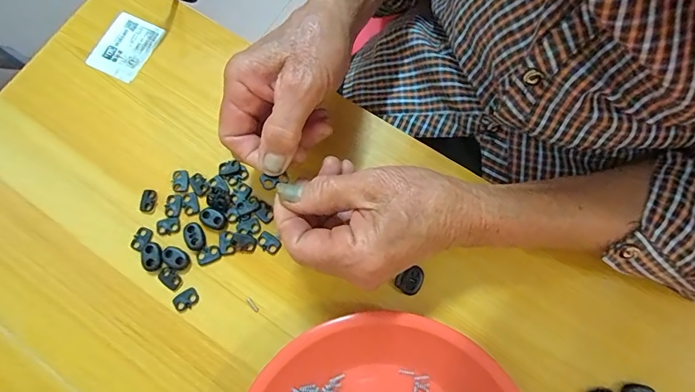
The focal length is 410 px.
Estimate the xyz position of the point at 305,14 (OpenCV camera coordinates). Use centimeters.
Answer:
(-2.7, -11.6, 26.0)

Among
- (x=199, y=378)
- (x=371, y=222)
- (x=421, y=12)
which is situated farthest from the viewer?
(x=421, y=12)

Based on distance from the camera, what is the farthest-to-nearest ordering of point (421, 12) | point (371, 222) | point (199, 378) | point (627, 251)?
point (421, 12) > point (199, 378) > point (627, 251) > point (371, 222)

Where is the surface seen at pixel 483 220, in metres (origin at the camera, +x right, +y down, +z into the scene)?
(0.082, 0.015, 0.246)

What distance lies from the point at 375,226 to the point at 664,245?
18.8cm

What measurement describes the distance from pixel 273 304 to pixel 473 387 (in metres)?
0.150

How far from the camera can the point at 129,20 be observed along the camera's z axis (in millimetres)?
369

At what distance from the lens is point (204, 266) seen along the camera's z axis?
310mm

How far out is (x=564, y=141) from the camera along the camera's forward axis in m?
0.286

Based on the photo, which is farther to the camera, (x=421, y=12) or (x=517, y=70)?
(x=421, y=12)

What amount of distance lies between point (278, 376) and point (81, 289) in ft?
0.593

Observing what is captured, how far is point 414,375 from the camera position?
0.928 feet

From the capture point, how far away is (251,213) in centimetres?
31.8

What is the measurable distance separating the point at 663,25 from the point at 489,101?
0.454 feet

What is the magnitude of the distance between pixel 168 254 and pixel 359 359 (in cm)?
16.3

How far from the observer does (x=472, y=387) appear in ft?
0.893

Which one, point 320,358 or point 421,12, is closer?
point 320,358

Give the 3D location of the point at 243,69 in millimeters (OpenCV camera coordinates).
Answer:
(-64, -78, 251)

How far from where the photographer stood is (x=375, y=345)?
11.13 inches

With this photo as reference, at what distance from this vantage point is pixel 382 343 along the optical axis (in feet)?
0.926

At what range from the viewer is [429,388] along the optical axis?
0.919 ft

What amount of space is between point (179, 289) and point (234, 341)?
58 mm
